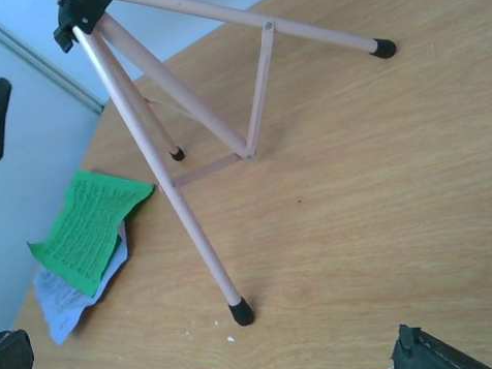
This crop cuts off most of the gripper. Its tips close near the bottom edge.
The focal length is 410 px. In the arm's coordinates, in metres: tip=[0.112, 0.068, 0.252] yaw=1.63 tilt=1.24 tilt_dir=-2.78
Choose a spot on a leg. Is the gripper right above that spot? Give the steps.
Leg: pixel (114, 78)
Spot straight below the gripper: below the image
Gap right in the image ≈ -0.130 m
Gap up in the image ≈ 0.265 m
Image right, in the arm's axes = (cos(yaw), sin(yaw)) = (cos(1.63), sin(1.63)) = (-0.059, 0.998)
Image up, in the arm's axes = (-sin(yaw), cos(yaw)) = (-0.998, -0.059)
Move = gap right × image right + gap up × image up = -0.130 × (-0.059, 0.998) + 0.265 × (-0.998, -0.059) = (-0.257, -0.145) m
Target = tip + move = (0.112, 0.068) + (-0.257, -0.145) = (-0.145, -0.077) m
Distance to move = √((-0.257)² + (-0.145)²) = 0.295 m
Lined up (within 0.02 m)? 0.295 ≥ 0.02, so no
